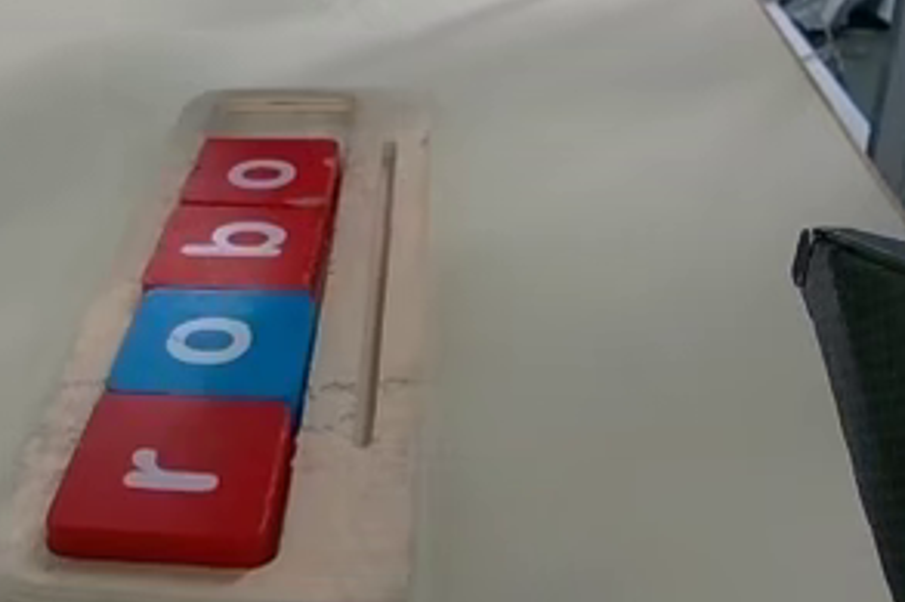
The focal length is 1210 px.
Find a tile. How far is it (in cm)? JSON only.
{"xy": [174, 480], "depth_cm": 17.0}
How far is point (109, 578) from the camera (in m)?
0.16
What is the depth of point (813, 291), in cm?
10.2
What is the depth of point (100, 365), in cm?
20.2
